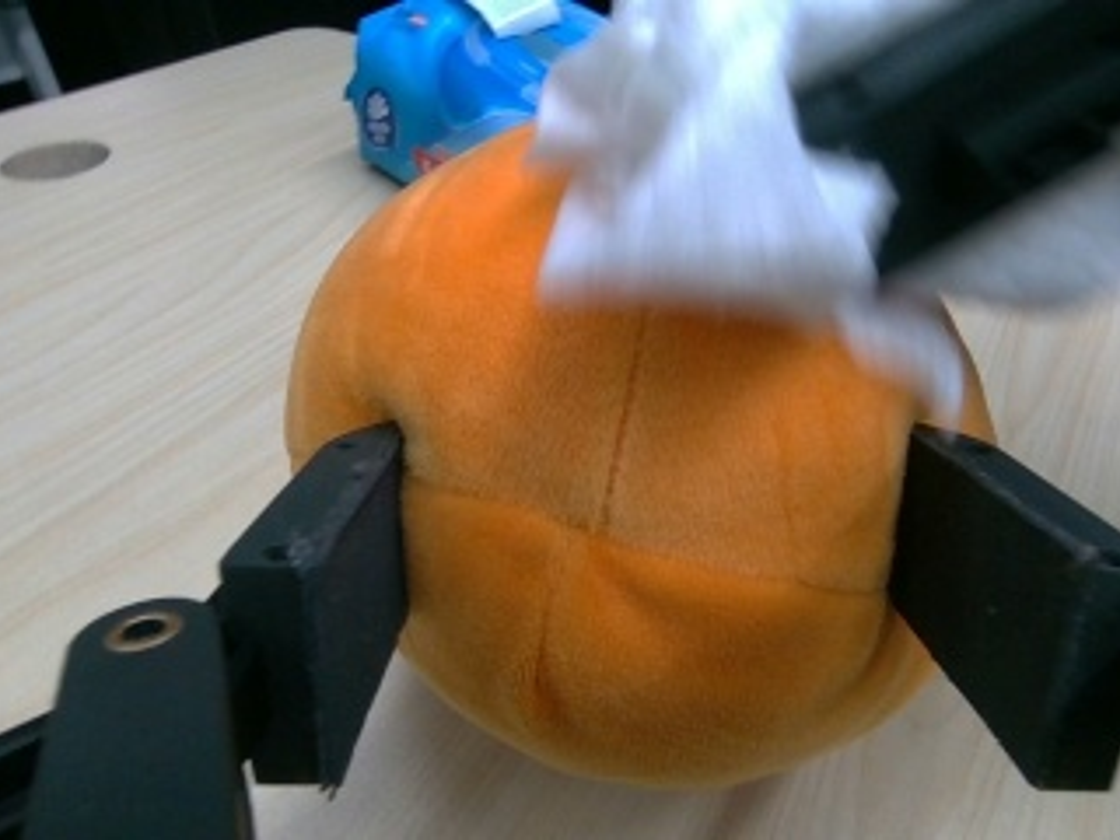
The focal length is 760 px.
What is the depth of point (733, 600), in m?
0.09
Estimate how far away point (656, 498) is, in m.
0.08
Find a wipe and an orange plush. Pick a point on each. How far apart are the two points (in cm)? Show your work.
Wipe: pixel (726, 218), depth: about 7.0 cm
Orange plush: pixel (652, 449), depth: about 8.0 cm
Difference across the image: about 2.3 cm
Depth difference = 8.0 - 7.0 = 1.0 cm
Distance = sqrt(difference across the image^2 + depth difference^2) = sqrt(2.3^2 + 1.0^2) = 2.5 cm
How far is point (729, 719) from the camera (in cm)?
9.9
